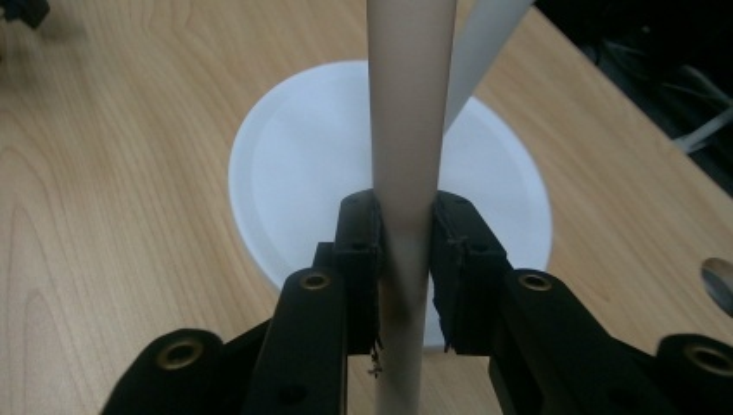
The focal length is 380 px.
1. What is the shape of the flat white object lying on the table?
Round, like a disc
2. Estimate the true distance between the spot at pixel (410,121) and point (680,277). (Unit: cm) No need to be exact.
about 29cm
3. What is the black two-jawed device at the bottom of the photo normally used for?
It is normally used for grasping and holding objects.
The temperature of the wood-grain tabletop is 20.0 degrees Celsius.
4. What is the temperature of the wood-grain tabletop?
The temperature of the wood-grain tabletop is 20.0 degrees Celsius.
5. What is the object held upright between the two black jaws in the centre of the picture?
A pale cylindrical rod
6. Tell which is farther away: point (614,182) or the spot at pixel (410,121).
point (614,182)
